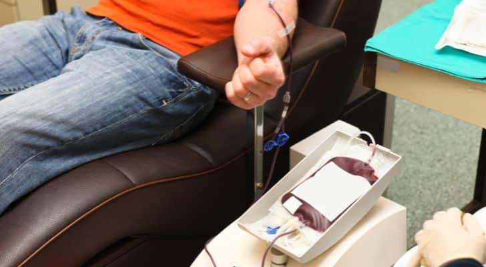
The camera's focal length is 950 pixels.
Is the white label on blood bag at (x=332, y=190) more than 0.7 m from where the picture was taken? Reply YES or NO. YES.
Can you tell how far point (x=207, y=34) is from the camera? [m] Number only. 1.75
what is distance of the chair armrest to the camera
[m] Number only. 1.54
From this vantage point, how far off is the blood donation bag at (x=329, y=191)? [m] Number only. 1.50
